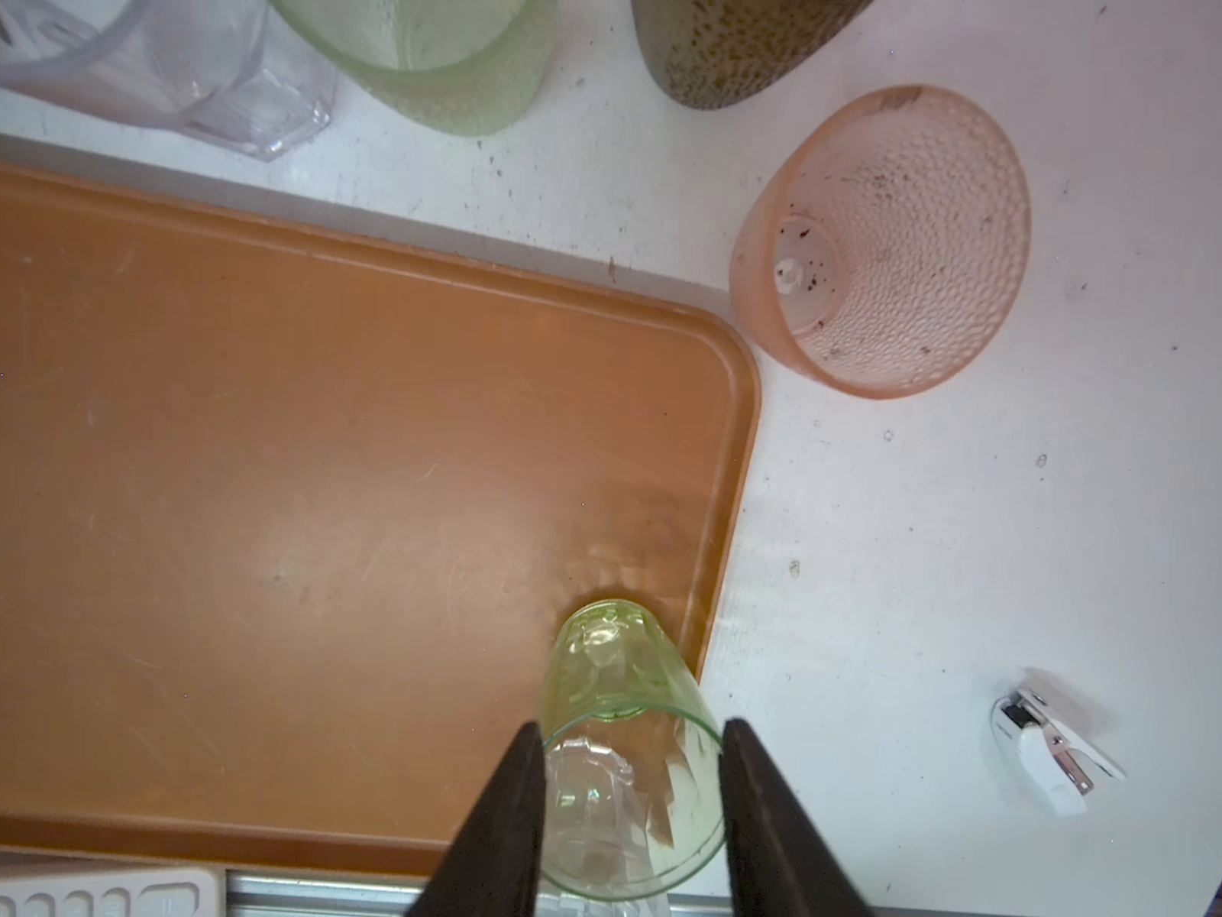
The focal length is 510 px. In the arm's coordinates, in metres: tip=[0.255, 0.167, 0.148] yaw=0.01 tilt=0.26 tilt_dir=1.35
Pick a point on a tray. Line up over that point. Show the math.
Tray: pixel (240, 475)
Spot straight below the gripper: (601, 512)
Error right in the image ~ -0.146 m
Error up in the image ~ 0.019 m
Image right, in the arm's axes = (cos(yaw), sin(yaw)) = (cos(0.01), sin(0.01)) = (1.000, 0.010)
Image up, in the arm's axes = (-sin(yaw), cos(yaw)) = (-0.010, 1.000)
Move = error right * image right + error up * image up = -0.146 * (1.000, 0.010) + 0.019 * (-0.010, 1.000) = (-0.146, 0.018) m
Target = tip + move = (0.255, 0.167) + (-0.146, 0.018) = (0.109, 0.185) m
Distance to move = sqrt((-0.146)**2 + 0.018**2) = 0.147 m
Already lined up (within 0.02 m)? 0.147 >= 0.02, so no
